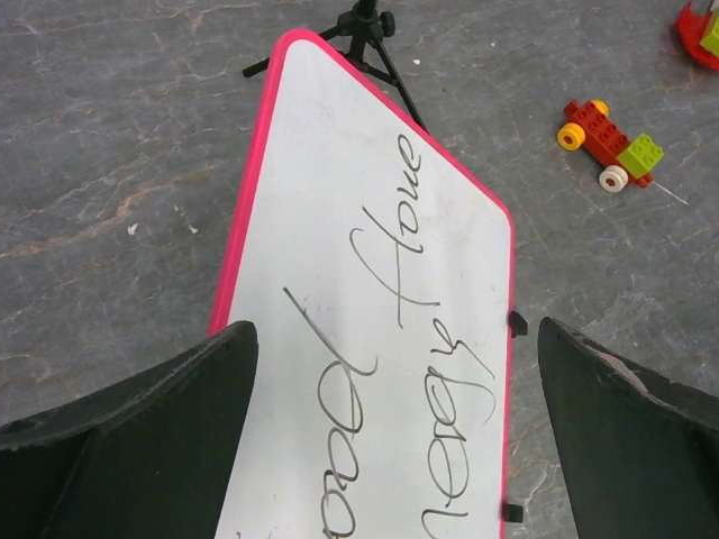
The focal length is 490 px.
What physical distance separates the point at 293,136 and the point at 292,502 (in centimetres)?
17.6

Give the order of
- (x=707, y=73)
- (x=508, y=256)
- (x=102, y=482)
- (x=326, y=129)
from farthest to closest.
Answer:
(x=707, y=73)
(x=508, y=256)
(x=326, y=129)
(x=102, y=482)

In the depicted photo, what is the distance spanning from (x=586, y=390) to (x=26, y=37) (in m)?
0.54

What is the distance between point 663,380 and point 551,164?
0.45 meters

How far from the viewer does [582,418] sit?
107mm

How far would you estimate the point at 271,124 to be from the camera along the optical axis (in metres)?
0.24

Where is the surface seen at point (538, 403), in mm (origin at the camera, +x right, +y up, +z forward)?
(162, -121, 425)

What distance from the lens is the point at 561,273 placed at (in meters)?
0.47

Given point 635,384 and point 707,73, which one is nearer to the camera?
point 635,384

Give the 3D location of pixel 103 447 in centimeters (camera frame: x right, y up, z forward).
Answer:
(-3.8, -2.7, 7.6)

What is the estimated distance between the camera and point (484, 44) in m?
0.53

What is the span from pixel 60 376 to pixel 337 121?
0.934ft

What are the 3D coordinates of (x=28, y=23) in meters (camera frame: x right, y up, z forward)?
(-0.294, 0.220, 0.459)

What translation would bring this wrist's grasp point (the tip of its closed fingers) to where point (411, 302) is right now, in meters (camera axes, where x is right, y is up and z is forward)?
(0.023, -0.002, 0.162)

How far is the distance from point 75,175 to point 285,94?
0.866 feet

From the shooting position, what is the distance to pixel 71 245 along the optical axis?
0.41 meters

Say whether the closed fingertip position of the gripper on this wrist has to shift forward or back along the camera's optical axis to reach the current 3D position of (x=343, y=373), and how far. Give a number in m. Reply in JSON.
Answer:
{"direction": "forward", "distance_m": 0.110}

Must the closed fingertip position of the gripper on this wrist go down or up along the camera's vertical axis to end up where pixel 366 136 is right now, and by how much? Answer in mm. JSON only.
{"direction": "up", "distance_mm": 100}

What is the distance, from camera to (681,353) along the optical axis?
1.510 feet

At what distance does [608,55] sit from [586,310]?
324 millimetres

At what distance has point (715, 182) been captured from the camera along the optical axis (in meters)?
0.53

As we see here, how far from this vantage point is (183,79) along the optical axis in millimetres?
465

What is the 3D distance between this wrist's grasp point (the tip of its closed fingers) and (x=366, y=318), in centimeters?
12.8

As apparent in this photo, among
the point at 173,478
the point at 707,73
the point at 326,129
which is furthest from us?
the point at 707,73

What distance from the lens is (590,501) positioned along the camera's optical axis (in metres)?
0.10

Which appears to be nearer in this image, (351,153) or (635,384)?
(635,384)

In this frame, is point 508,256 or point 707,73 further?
point 707,73
